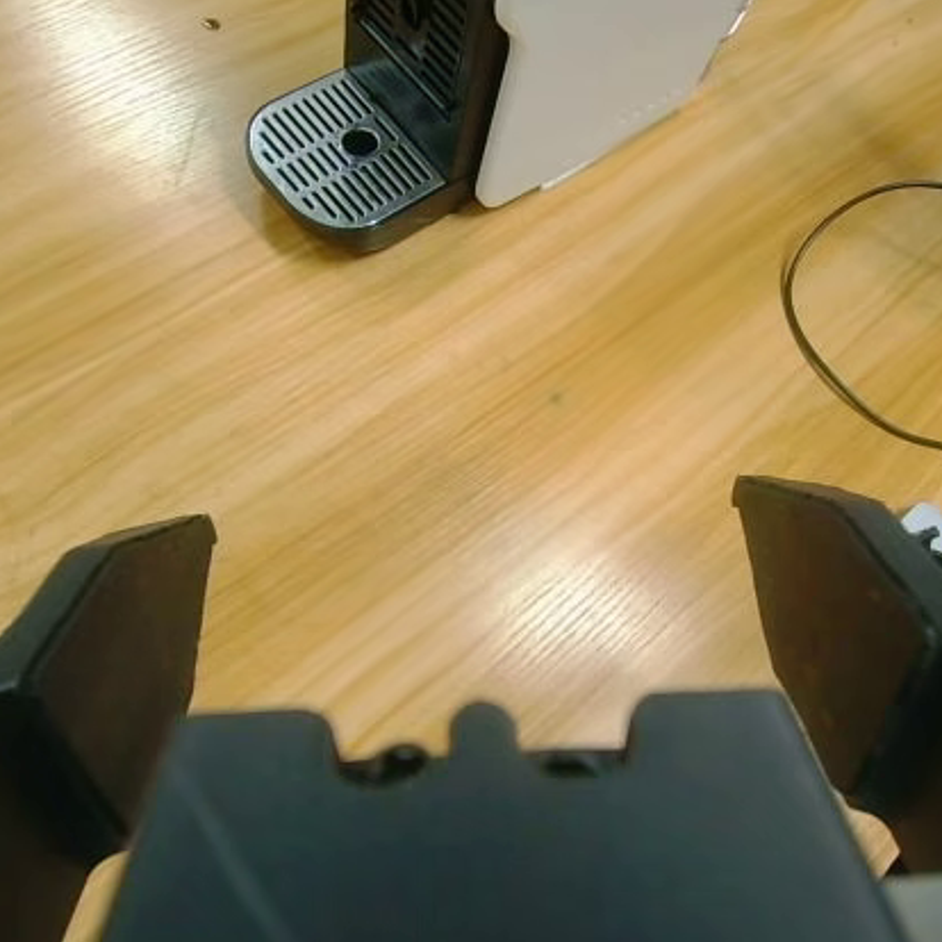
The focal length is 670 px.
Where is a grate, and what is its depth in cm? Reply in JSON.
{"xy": [328, 149], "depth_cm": 33.4}
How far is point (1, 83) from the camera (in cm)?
33.4
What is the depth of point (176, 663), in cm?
10.7
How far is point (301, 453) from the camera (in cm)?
31.6
